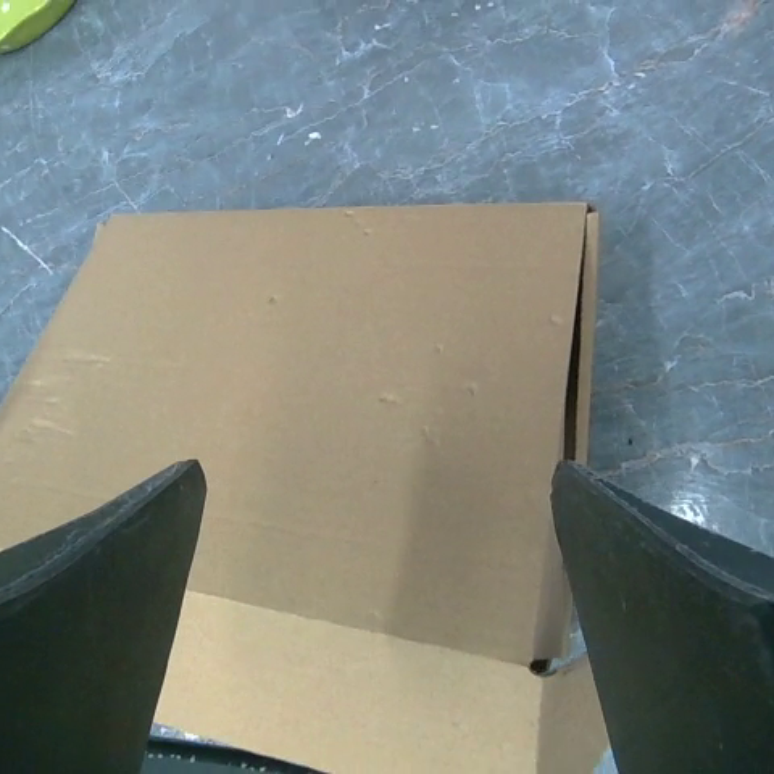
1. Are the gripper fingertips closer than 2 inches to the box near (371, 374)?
No
